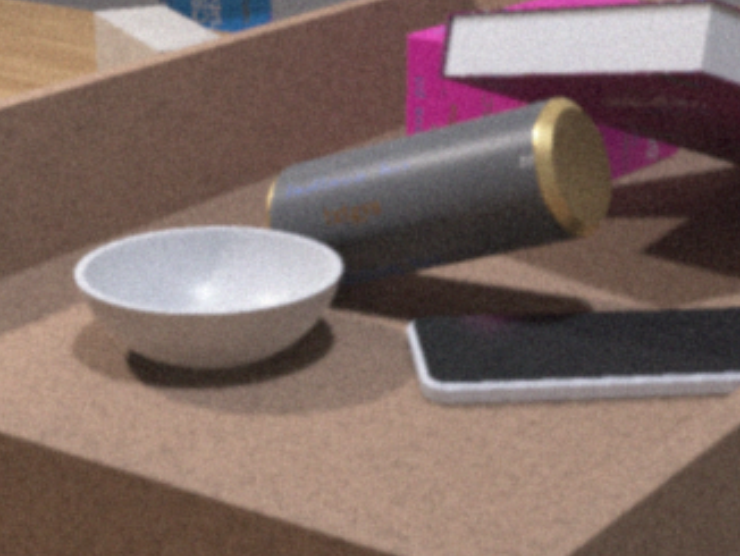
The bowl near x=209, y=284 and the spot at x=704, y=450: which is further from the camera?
the bowl near x=209, y=284
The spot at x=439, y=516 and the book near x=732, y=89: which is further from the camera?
the book near x=732, y=89
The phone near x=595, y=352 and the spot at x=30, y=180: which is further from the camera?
the spot at x=30, y=180
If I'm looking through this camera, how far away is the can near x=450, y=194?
approximately 74.1 cm
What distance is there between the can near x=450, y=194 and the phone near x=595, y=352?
approximately 8.1 cm
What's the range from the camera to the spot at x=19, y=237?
approximately 83.3 cm
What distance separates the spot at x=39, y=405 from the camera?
approximately 70.0 cm
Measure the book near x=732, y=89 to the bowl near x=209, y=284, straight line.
approximately 21.8 cm
